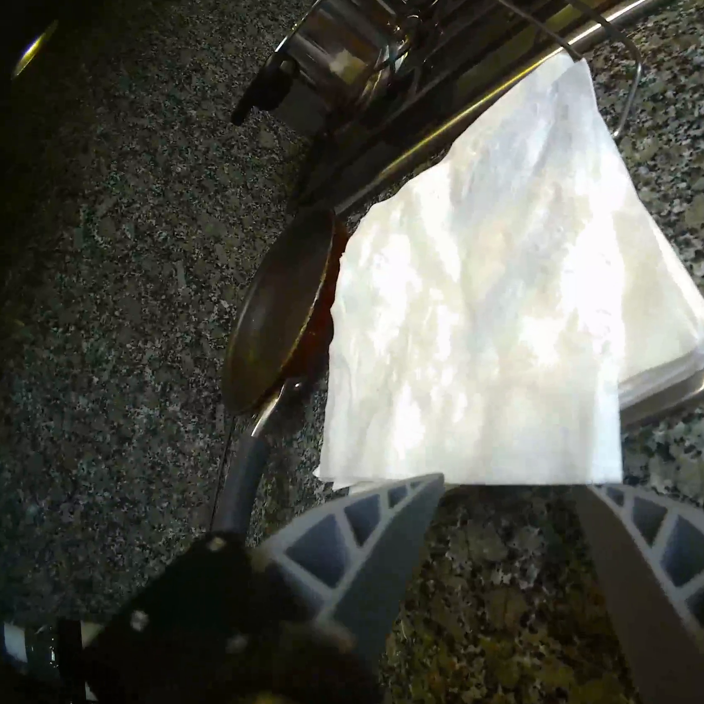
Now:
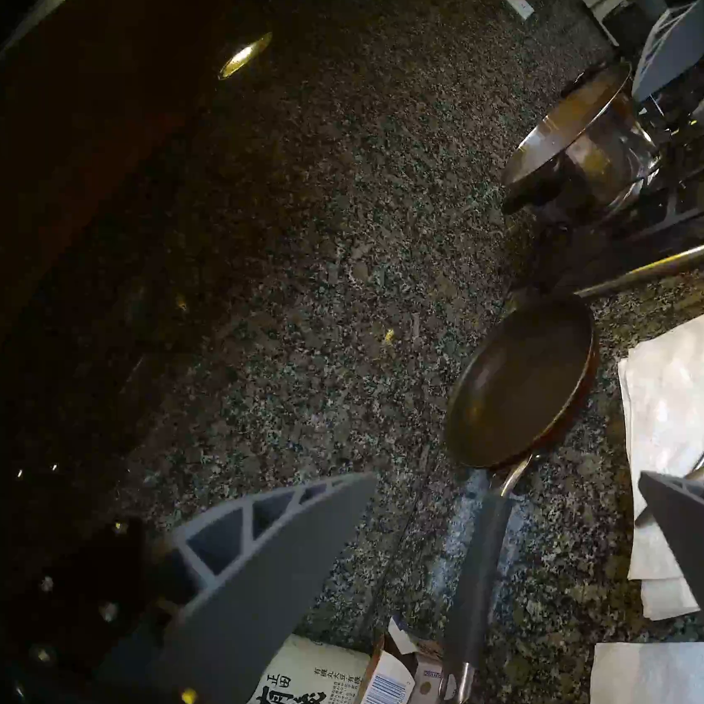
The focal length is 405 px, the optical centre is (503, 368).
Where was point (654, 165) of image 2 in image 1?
[402, 48]
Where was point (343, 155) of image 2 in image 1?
[84, 112]
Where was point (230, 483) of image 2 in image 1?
[22, 486]
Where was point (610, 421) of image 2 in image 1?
hidden
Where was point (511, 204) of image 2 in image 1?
[237, 114]
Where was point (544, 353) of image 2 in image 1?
[312, 275]
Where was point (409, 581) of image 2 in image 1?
hidden
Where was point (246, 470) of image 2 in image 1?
[31, 469]
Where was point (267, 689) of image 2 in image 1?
hidden
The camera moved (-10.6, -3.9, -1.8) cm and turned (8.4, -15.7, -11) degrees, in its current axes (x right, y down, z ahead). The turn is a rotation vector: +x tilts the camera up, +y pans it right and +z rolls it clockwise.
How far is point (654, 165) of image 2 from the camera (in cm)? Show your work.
Same point in image 1: (402, 48)
Lens distortion: too large to triangulate
Depth by eye: about 43.0 cm
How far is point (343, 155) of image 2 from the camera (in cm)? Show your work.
Same point in image 1: (84, 112)
Lens distortion: too large to triangulate
Depth by eye: about 49.5 cm
